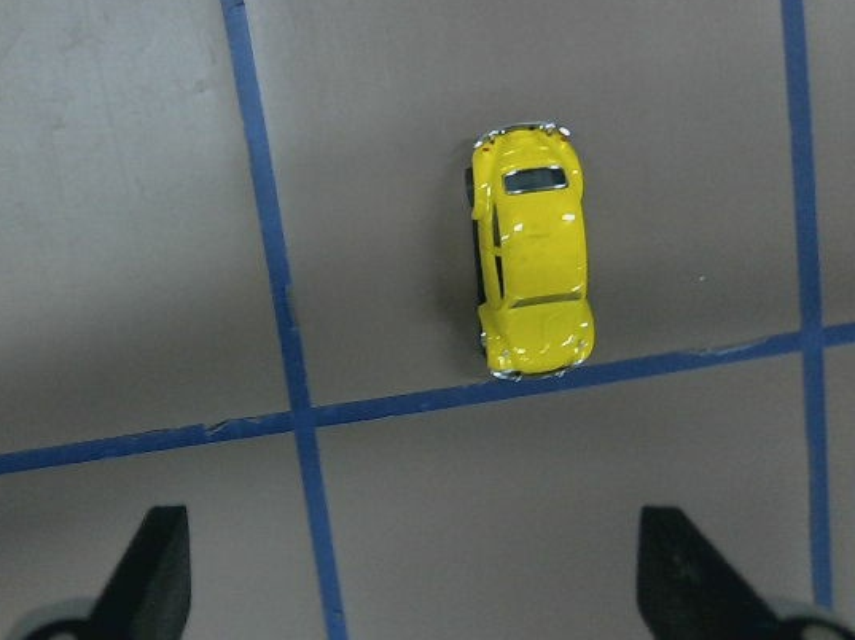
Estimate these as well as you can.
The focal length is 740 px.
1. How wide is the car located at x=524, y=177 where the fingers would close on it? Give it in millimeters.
47 mm
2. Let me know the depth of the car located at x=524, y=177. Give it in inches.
The depth is 12 in.
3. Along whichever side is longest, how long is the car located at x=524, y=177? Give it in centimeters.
It comes to about 11 cm.
